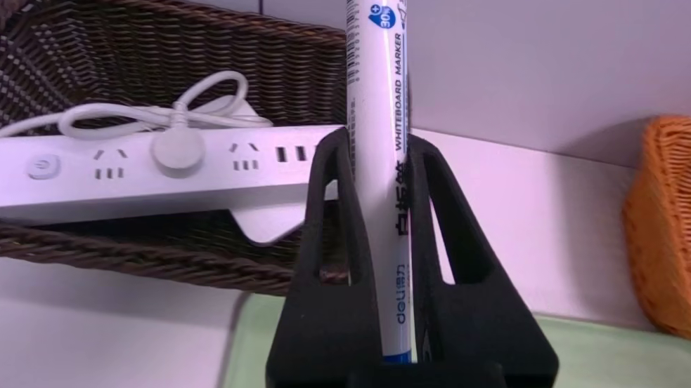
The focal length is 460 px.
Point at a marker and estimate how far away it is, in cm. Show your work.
Pixel: (379, 114)
Edge pixels: (352, 153), (407, 151)
Size in the image = √((407 - 352)² + (153 - 151)²) = 55 px
Physical size ≈ 1.5 cm
Depth = focal length × physical size / size in the image = 460 × 1.5 / 55 = 12.5 cm
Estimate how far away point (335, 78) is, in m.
0.376
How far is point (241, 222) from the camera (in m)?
0.327
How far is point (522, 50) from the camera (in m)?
0.343
